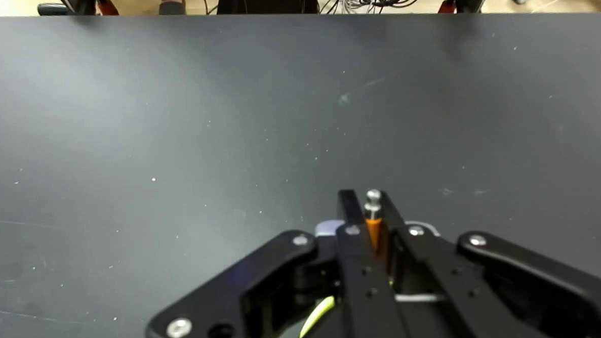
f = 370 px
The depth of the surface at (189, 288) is 28 cm.
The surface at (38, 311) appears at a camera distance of 27 cm.
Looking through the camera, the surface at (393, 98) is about 36 cm away.
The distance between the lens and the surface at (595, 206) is 31 cm.
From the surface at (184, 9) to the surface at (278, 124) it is 142 cm.
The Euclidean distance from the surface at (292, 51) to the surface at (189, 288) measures 26 cm.
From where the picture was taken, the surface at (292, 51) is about 39 cm away.
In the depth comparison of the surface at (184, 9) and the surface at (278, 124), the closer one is the surface at (278, 124).
